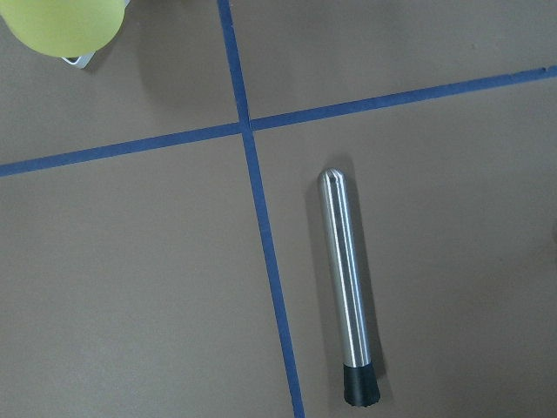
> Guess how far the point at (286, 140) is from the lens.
35.2cm.
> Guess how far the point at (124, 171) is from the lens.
35.2cm.
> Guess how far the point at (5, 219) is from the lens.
35.4cm.
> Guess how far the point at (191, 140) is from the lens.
35.0cm.
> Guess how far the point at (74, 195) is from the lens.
35.3cm.
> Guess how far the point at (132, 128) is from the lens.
34.8cm.
